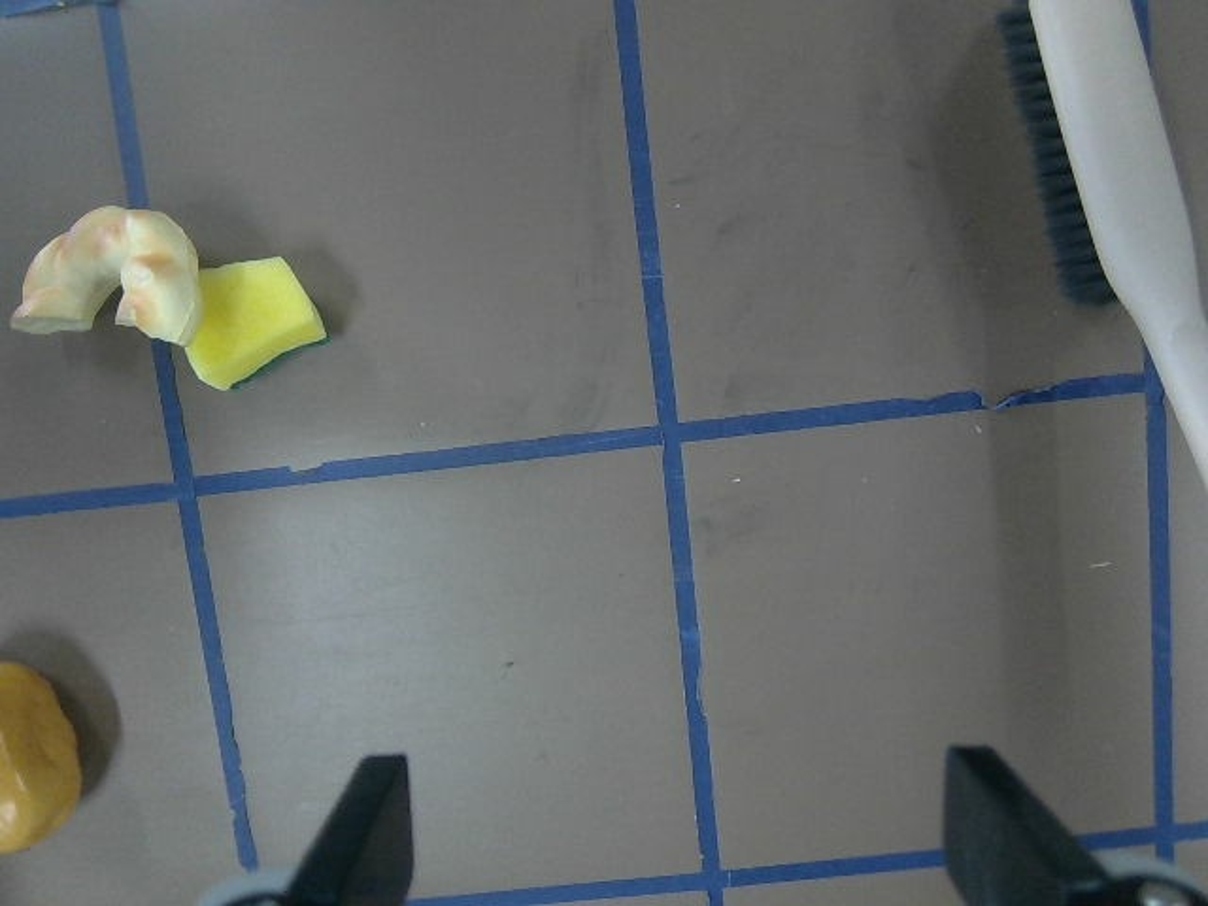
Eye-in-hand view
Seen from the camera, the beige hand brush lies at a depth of 36cm.
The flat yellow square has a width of 6cm.
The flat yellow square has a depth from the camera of 40cm.
